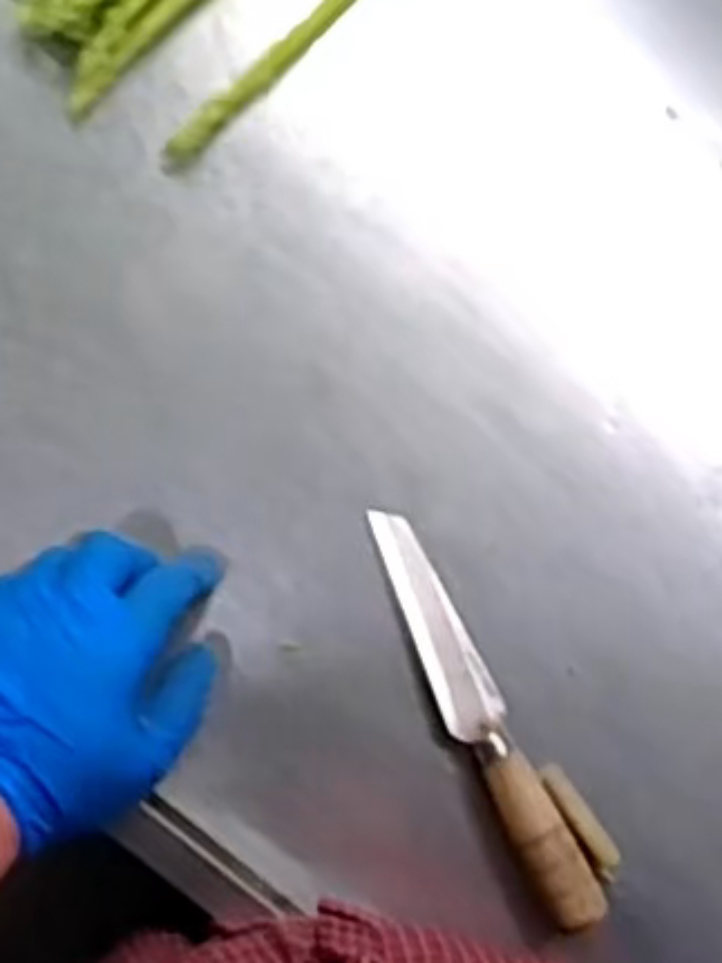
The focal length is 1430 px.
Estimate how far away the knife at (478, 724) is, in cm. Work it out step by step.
Edge pixels: (366, 517), (605, 918)
True span across the view ≈ 21.1 cm
Span in pixels = √((605 - 366)² + (918 - 517)²) = 467 px
Distance from the camera = focal length · true span / span in pixels = 1430 · 21.1 / 467 = 64.6 cm
